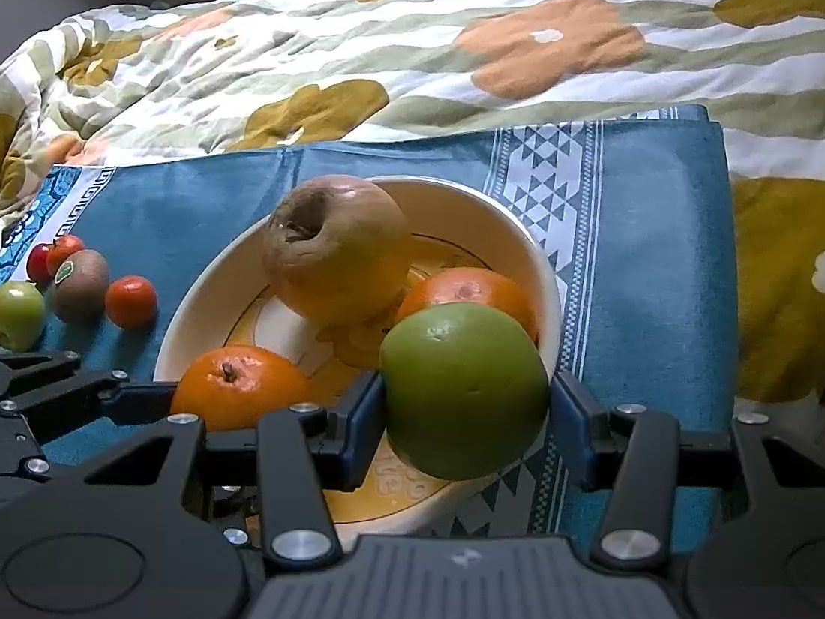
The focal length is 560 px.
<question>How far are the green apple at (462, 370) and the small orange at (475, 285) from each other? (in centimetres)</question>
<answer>9.9 centimetres.</answer>
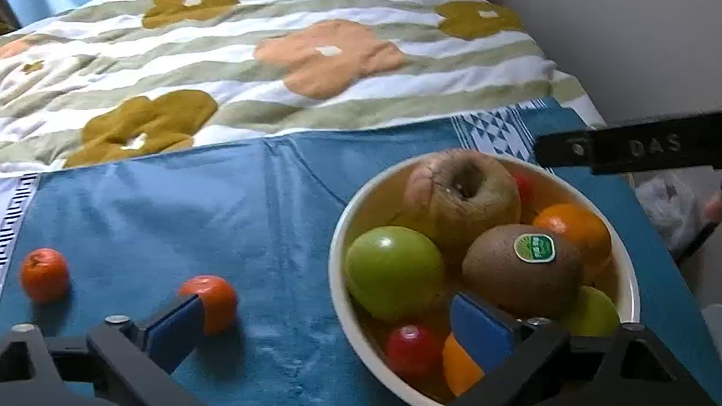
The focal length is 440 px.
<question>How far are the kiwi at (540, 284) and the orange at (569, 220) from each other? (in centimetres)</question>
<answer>8.2 centimetres.</answer>
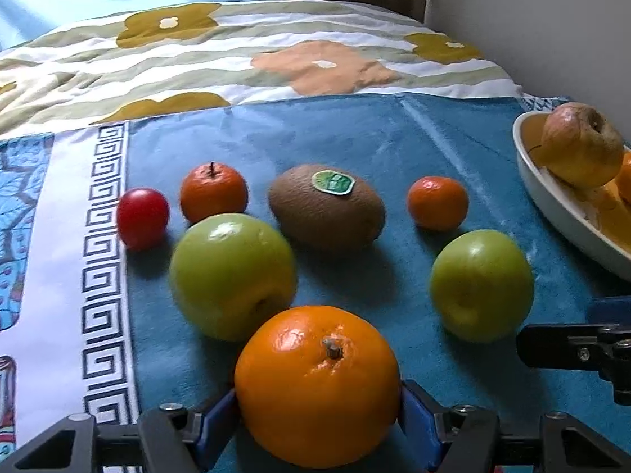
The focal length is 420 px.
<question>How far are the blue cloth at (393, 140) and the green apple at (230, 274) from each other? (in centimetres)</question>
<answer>20.5 centimetres.</answer>
